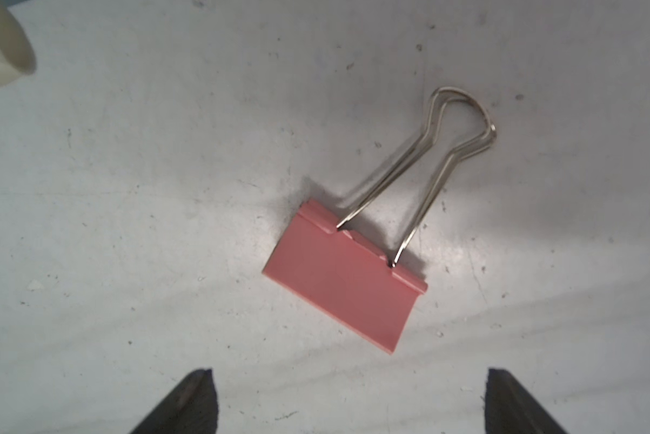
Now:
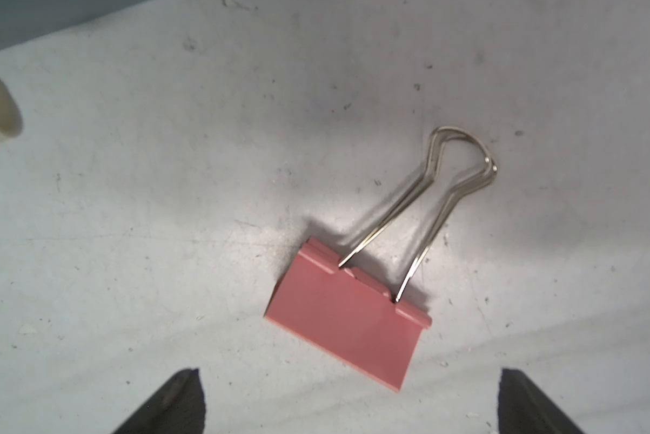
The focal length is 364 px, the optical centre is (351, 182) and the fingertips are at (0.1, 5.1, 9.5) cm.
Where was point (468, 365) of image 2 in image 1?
[463, 336]
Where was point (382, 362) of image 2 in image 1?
[376, 328]
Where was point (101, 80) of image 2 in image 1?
[113, 36]
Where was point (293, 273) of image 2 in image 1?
[291, 233]
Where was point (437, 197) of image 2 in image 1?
[436, 161]
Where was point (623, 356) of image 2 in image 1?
[619, 332]
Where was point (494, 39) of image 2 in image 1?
out of view
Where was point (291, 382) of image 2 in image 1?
[288, 347]
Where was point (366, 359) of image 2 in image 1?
[361, 323]
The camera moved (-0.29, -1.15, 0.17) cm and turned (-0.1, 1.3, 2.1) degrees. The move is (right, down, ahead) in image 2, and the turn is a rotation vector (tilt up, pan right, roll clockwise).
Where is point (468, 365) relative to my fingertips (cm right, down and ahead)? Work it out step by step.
Same point in image 1: (463, 336)
Lens distortion: small
Corrected for the turn = (463, 336) rotated by (0.1, -1.3, -2.1) degrees = (459, 330)
Parallax in y = 330 - 365 = -35 px
Pixels from centre = 330 - 182 = 148 px
Depth = (focal length * move down - pixels from centre * move ahead) / parallax = (364 * (-1.15) - 148 * 0.17) / (-35) = (-418.6 - 25.16) / (-35) = -443.76 / (-35) = 12.7 cm
Right of the camera ≈ 4.1 cm
Down from the camera ≈ 5.9 cm
Offset = (right, down, depth) - fingertips = (4.1, 5.9, 12.7) - (0.1, 5.1, 9.5) = (4.0, 0.8, 3.2) cm
Between the fingers? no
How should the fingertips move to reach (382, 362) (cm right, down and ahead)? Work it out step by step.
Same point in image 1: (376, 328)
Lens distortion: small
Corrected for the turn = (376, 328) rotated by (0.1, -1.3, -2.1) degrees = (373, 326)
Parallax in y = 326 - 362 = -36 px
Pixels from centre = 326 - 182 = 144 px
Depth = (focal length * move down - pixels from centre * move ahead) / parallax = (364 * (-1.15) - 144 * 0.17) / (-36) = (-418.6 - 24.48) / (-36) = -443.08 / (-36) = 12.3 cm
Right of the camera ≈ 1.1 cm
Down from the camera ≈ 5.6 cm
Offset = (right, down, depth) - fingertips = (1.1, 5.6, 12.3) - (0.1, 5.1, 9.5) = (1.0, 0.5, 2.8) cm
Between the fingers? no
